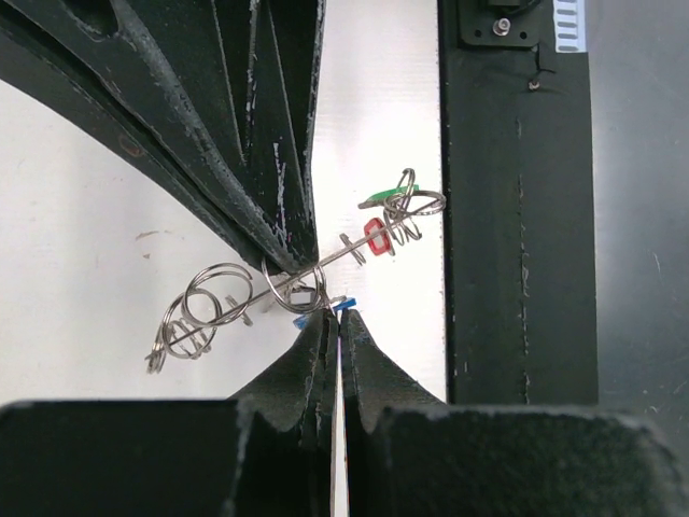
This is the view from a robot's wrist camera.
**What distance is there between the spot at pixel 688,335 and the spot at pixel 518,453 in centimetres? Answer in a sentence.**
I get 48.3 cm.

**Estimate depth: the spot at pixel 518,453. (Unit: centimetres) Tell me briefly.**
About 3.1 cm.

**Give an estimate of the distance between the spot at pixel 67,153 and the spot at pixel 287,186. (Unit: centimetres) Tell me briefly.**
Just about 30.0 cm.

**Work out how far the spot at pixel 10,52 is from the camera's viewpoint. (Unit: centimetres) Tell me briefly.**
About 8.8 cm from the camera.

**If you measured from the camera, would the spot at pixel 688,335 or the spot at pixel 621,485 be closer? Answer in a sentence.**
The spot at pixel 621,485 sits closer.

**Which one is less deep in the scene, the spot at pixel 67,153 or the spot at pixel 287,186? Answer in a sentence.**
I'd say the spot at pixel 287,186.

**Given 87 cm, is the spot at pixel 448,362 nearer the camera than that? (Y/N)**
Y.

